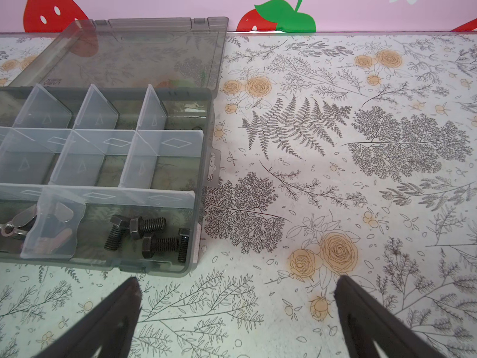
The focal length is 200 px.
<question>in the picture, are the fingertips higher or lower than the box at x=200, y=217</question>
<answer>The fingertips are lower in the picture.</answer>
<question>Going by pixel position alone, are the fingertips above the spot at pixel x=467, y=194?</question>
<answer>No.</answer>
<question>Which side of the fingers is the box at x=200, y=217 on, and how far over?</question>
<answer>Approximately 36 mm left.</answer>
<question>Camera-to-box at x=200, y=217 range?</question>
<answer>Estimated at 202 mm.</answer>
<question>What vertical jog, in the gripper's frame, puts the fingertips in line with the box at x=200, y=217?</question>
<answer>It's 40 mm down.</answer>
